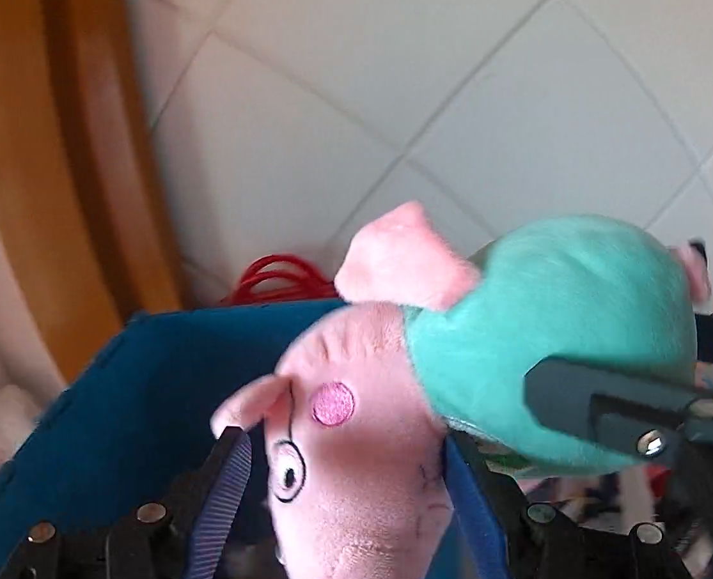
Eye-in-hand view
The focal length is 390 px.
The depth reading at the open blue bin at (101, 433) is 0.361 m.
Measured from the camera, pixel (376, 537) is 0.099 m away.
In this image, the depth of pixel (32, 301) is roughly 0.617 m.
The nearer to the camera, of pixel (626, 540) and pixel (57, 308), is pixel (626, 540).
